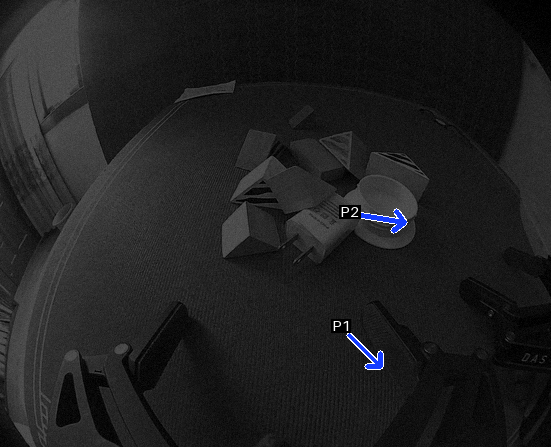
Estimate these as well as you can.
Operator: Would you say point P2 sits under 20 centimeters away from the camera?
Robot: yep
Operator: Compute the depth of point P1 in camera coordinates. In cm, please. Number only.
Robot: 9.1
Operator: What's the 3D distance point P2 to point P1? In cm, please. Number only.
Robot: 9.3
